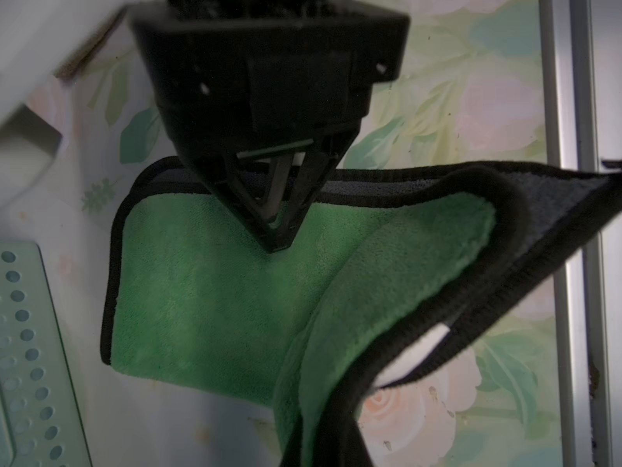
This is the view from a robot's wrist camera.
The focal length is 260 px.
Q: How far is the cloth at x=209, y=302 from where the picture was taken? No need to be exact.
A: 18 cm.
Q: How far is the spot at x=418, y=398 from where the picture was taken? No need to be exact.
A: 17 cm.
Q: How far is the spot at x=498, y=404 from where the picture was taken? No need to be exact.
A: 15 cm.
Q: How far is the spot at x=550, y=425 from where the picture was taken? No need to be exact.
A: 15 cm.
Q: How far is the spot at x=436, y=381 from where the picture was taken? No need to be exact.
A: 16 cm.
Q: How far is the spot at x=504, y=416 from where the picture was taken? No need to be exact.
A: 15 cm.
